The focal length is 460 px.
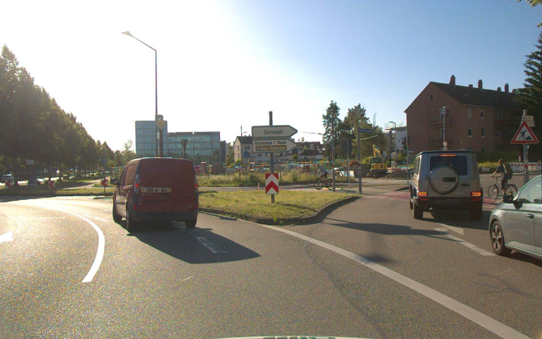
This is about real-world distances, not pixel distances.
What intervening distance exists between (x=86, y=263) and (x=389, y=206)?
1208cm

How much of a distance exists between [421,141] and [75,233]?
218 feet

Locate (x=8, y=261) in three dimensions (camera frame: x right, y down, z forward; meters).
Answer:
(-4.32, 1.46, 7.39)

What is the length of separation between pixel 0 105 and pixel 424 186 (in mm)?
48053

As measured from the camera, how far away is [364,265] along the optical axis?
7.00m

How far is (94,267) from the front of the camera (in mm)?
6950

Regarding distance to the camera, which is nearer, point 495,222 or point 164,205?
point 495,222

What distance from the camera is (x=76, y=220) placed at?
13654mm

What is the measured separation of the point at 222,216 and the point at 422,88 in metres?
62.4

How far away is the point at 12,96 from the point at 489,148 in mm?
65220

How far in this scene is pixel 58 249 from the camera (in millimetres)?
8500

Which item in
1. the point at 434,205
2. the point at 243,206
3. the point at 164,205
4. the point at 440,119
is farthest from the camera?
the point at 440,119

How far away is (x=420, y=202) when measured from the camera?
13166mm

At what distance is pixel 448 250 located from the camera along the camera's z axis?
8.21 meters

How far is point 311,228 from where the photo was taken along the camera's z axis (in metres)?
11.3

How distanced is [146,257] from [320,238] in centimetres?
367

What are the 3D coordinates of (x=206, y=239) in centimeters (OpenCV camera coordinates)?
(-144, 145, 953)

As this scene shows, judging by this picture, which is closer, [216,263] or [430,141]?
[216,263]

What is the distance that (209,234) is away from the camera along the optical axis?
1032 cm

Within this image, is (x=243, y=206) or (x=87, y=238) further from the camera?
(x=243, y=206)

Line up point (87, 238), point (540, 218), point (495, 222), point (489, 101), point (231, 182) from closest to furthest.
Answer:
1. point (540, 218)
2. point (495, 222)
3. point (87, 238)
4. point (231, 182)
5. point (489, 101)

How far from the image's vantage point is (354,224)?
11.9 metres

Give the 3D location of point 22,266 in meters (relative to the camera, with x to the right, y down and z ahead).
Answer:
(-3.92, 1.47, 7.05)
